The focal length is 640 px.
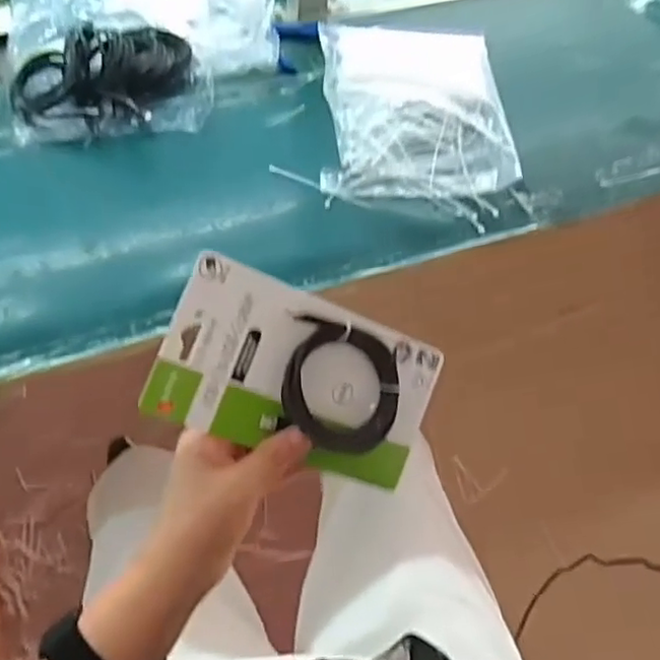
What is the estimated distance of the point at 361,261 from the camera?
592 millimetres

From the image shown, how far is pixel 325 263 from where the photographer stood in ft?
1.940

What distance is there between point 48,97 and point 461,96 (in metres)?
0.446

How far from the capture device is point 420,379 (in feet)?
1.452

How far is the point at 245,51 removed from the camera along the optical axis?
2.363ft

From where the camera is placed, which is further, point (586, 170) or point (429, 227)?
point (586, 170)

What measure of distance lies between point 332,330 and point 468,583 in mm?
340

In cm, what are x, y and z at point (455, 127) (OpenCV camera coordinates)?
(13.4, -21.7, 68.8)

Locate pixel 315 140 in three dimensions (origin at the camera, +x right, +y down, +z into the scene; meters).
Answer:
(-0.016, -0.207, 0.703)

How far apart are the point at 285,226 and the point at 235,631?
15.14 inches

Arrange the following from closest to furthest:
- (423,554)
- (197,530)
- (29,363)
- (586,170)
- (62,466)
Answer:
1. (197,530)
2. (29,363)
3. (423,554)
4. (586,170)
5. (62,466)

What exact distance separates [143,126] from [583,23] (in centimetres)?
57.5

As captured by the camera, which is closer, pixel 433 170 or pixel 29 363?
pixel 29 363

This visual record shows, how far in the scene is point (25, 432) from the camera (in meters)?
1.283

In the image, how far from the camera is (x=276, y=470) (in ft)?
1.270

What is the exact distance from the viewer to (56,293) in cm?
56.0

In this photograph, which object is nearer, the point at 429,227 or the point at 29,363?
the point at 29,363

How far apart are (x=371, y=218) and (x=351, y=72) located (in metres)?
0.217

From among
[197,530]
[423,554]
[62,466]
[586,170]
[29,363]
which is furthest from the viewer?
[62,466]

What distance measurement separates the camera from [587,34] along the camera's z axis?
807mm

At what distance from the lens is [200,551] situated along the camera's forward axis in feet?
1.191

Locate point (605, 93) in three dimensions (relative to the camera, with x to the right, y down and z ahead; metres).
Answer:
(0.311, -0.266, 0.724)

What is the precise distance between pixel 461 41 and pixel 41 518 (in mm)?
1072
